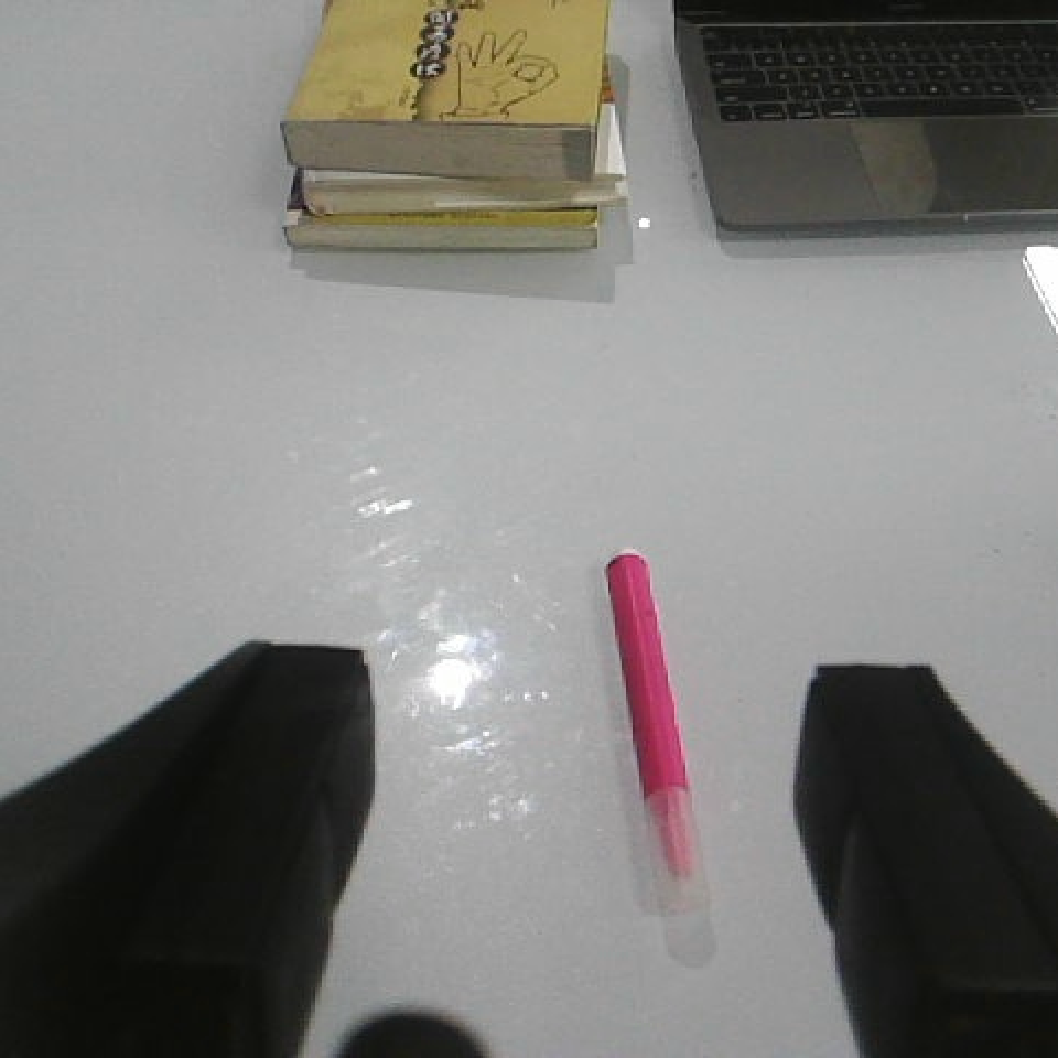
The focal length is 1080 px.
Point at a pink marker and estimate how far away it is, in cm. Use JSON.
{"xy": [629, 574], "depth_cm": 40.1}
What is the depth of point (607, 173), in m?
0.53
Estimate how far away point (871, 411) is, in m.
0.48
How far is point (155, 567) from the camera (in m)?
0.41
